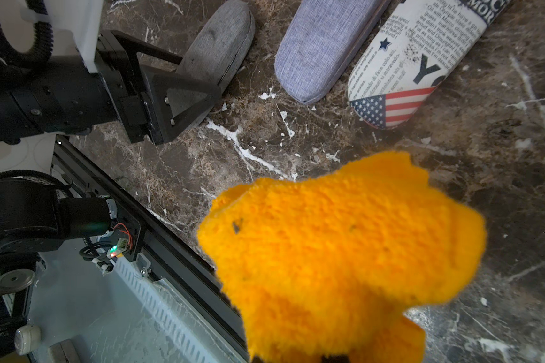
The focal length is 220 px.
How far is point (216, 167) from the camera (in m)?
0.288
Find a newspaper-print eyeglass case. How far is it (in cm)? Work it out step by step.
Pixel: (417, 63)
Opposite edges: (388, 19), (450, 71)
Size in the image = √((450 - 388)² + (71 - 19)²) = 81 px
Actual size ≈ 5.9 cm
Depth = focal length × actual size / size in the image = 220 × 5.9 / 81 = 16.0 cm
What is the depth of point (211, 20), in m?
0.248
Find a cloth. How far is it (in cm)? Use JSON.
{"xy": [343, 253], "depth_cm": 6.2}
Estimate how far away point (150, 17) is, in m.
0.357
